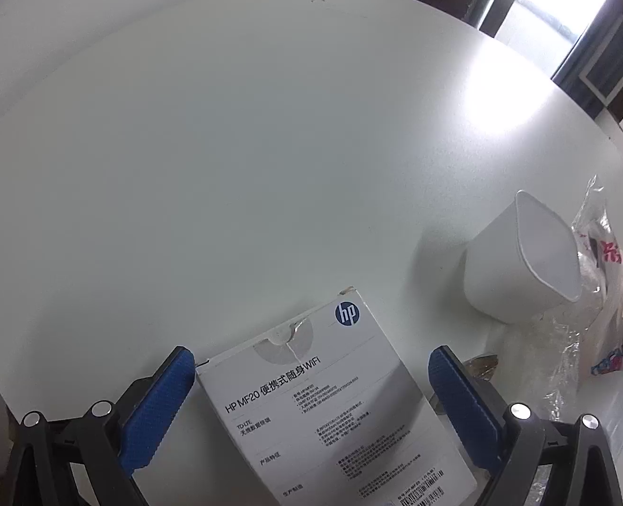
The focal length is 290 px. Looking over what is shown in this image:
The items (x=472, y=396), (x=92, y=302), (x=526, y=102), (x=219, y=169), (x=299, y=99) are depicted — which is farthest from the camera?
(x=526, y=102)

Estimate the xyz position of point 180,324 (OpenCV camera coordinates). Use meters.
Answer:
(-0.056, 0.030, 0.113)

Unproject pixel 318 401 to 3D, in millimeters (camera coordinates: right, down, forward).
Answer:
(2, 45, 81)

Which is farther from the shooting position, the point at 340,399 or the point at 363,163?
the point at 363,163

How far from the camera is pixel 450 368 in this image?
0.289 ft

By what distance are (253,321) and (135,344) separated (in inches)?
2.17

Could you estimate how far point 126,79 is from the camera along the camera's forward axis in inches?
7.41

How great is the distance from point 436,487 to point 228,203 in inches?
6.09

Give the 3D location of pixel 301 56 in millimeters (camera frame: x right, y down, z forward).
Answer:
(-9, -182, 225)

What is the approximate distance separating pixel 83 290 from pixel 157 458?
0.284ft

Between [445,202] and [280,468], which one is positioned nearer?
[280,468]

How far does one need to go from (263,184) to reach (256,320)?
7.3 centimetres

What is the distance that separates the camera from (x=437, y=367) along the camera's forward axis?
98 millimetres

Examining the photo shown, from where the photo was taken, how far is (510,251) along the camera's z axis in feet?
0.363

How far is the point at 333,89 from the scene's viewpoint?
0.665 feet

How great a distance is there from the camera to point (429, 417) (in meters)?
0.081

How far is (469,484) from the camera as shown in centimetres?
6.9

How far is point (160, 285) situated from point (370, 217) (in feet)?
0.358

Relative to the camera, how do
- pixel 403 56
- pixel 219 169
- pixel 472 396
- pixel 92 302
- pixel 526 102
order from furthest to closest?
pixel 526 102 > pixel 403 56 > pixel 219 169 > pixel 92 302 > pixel 472 396

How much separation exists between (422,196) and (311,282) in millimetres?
88

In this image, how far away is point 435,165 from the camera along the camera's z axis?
0.180 meters

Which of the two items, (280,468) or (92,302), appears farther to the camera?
(92,302)

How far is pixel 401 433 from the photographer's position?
0.256 feet
